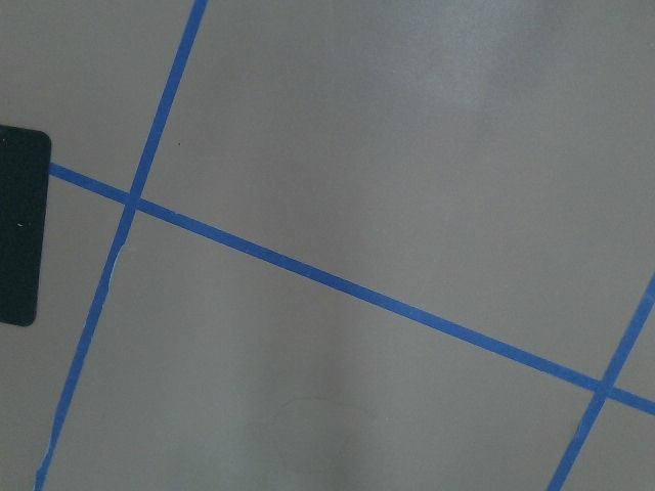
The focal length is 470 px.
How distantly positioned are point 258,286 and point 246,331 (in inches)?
1.54

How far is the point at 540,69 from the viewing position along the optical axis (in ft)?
1.13

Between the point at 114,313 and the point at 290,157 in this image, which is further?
the point at 114,313

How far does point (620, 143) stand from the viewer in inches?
13.58

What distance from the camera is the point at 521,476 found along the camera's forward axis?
1.245 feet

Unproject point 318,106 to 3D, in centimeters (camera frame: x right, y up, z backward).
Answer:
(-0.7, 10.5, -36.1)

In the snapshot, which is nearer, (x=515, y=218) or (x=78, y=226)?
(x=515, y=218)

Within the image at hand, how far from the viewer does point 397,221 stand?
0.36 m

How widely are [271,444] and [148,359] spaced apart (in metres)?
0.12

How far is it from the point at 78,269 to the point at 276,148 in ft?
0.64

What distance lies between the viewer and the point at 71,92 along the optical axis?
1.235ft

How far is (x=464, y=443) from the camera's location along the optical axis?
38.1 cm

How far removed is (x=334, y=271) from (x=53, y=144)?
250 millimetres

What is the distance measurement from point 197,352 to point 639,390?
0.35 m

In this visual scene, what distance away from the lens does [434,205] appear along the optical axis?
1.187 ft

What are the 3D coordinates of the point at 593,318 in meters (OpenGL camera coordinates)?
(0.203, -0.057, -0.361)

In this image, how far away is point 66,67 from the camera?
374mm

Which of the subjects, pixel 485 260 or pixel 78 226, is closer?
pixel 485 260

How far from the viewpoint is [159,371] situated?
397 millimetres

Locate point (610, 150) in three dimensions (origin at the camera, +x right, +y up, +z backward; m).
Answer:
(0.208, 0.068, -0.346)

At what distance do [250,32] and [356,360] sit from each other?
269 mm
